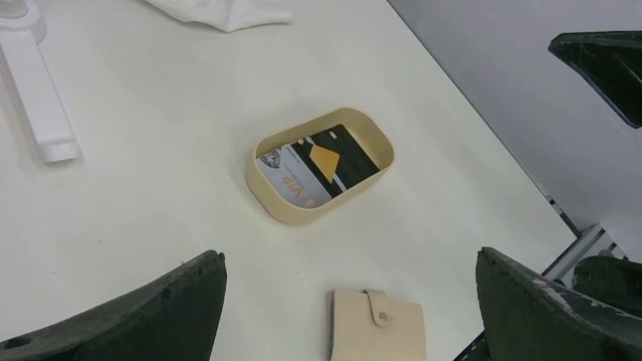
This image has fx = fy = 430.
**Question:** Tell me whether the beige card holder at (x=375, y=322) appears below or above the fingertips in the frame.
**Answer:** below

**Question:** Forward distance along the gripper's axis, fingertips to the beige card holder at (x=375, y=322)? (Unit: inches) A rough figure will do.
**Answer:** 4

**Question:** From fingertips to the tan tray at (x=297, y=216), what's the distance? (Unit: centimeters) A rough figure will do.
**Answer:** 31

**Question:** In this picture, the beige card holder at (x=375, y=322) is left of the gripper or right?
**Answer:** right

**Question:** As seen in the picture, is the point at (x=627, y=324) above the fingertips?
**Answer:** no

